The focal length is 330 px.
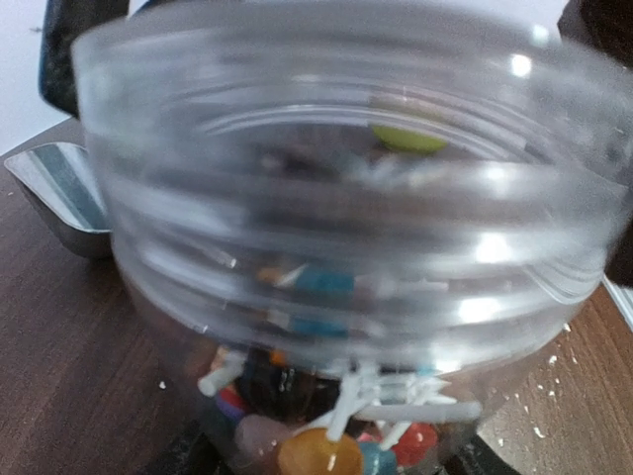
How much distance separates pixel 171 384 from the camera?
4.70 inches

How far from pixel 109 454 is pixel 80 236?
109 millimetres

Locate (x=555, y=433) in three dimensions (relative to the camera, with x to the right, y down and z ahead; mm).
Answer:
(103, 83, 108)

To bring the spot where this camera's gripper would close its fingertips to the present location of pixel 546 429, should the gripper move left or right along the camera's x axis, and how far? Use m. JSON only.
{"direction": "right", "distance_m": 0.097}

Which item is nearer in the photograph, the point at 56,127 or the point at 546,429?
the point at 546,429

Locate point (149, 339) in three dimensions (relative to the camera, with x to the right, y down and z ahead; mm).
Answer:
(-81, 43, 135)

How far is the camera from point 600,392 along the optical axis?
123mm

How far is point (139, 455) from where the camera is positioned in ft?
0.305

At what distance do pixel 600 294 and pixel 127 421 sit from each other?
0.295 m

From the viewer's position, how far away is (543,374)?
0.440 ft

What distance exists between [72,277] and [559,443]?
0.267 metres

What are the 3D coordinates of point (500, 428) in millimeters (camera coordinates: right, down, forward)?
(74, 76, 112)

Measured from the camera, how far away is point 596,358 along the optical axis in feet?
0.460

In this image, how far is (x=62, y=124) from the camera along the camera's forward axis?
16.00 inches

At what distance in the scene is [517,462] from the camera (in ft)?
0.327

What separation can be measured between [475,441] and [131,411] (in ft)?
0.400

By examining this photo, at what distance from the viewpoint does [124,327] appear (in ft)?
0.453

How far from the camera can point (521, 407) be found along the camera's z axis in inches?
4.74

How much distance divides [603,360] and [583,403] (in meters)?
0.041

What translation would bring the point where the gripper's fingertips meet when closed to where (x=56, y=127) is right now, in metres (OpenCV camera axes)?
(-0.434, -0.247, 0.300)

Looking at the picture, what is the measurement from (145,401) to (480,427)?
137mm
